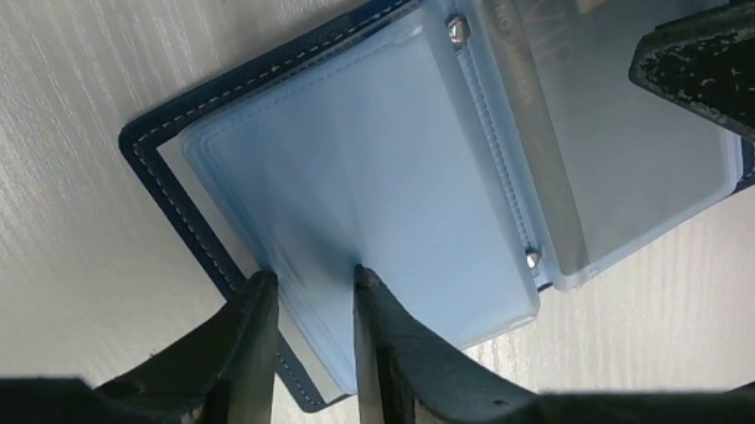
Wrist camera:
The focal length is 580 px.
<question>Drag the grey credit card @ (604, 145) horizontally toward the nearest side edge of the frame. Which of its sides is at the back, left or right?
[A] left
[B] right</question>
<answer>[A]</answer>
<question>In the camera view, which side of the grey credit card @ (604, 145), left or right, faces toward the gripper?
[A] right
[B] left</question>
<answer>[B]</answer>
